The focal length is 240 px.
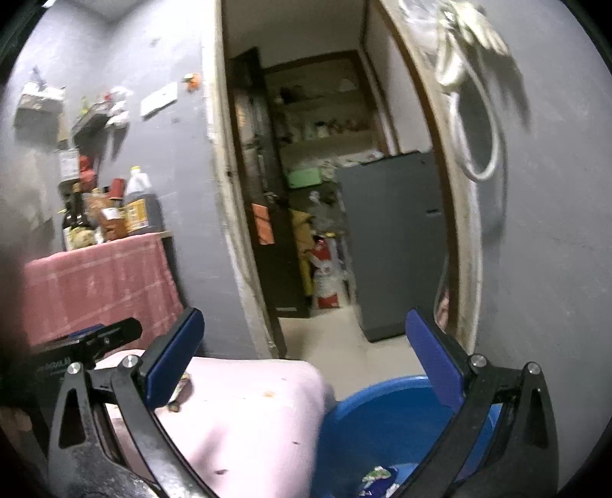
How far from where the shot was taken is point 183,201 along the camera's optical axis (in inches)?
27.15

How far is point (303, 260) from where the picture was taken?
1.64m

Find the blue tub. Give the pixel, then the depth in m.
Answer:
(383, 421), 0.311 m

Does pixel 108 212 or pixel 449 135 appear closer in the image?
pixel 449 135

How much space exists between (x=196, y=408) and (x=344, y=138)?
1989mm

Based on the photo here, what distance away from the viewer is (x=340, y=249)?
64.27 inches

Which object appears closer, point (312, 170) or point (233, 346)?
point (233, 346)

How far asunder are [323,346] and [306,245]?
716 mm

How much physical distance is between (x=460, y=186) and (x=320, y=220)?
1151 mm

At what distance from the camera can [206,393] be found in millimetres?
258

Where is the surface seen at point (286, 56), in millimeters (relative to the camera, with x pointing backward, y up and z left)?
(-1649, 1710, 134)

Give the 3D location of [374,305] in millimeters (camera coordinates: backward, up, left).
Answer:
(-1037, -288, -341)

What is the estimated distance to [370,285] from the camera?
102.1 centimetres

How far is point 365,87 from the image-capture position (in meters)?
1.61

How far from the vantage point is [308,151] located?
186.2cm

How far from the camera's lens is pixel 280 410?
0.705ft

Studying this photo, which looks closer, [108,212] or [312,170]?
[108,212]

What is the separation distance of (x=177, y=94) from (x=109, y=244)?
1.861 ft
